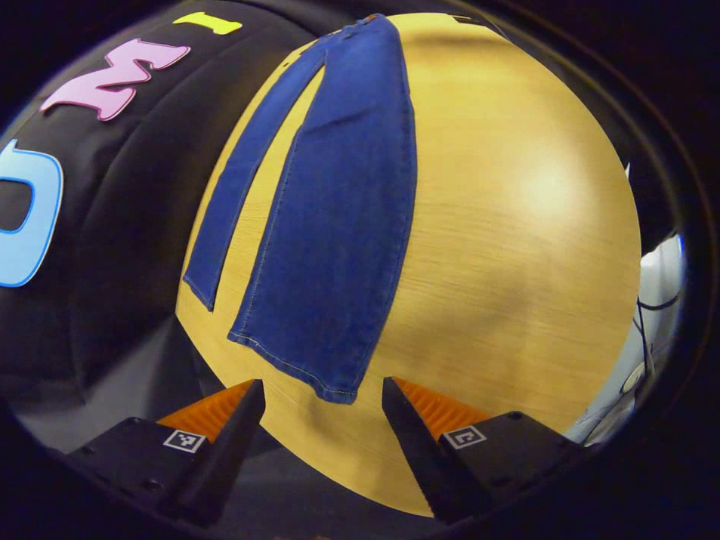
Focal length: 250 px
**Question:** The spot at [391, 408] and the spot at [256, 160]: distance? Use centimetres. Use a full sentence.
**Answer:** The actual distance between the spot at [391, 408] and the spot at [256, 160] is close to 44.5 cm.

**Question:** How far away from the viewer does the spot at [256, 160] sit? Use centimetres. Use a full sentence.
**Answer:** The spot at [256, 160] sits 36.2 cm from the camera.

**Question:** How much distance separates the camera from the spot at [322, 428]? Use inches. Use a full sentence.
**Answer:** The distance from the camera to the spot at [322, 428] is 7.3 in.

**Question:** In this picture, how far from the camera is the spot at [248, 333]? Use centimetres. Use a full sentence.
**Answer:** The spot at [248, 333] has a depth from the camera of 27.0 cm.

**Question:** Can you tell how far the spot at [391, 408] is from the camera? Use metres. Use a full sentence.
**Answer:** Relative to the camera, the spot at [391, 408] sits at a depth of 0.117 m.

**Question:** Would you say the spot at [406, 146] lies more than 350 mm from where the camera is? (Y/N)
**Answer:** N

